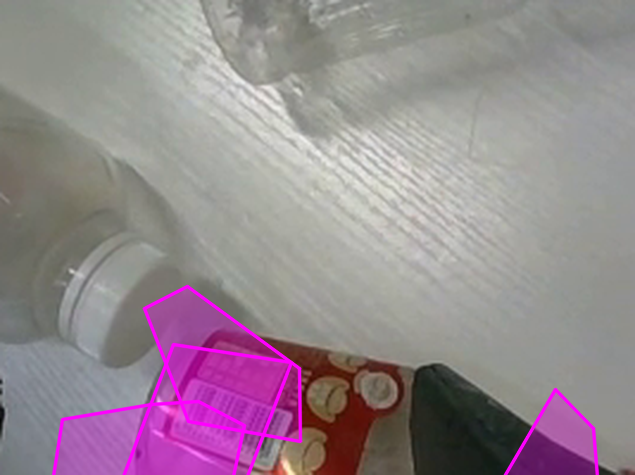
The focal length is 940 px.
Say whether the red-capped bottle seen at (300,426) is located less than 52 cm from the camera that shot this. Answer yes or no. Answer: yes
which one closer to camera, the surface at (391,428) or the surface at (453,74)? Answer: the surface at (391,428)
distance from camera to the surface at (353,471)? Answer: 24.8 cm
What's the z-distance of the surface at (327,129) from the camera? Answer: 31.7 cm
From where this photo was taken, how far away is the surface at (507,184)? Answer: 29.7 cm
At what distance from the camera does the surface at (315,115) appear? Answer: 31.9 cm
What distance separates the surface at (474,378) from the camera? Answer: 29.0 cm
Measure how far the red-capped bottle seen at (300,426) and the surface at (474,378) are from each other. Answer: 6.4 cm
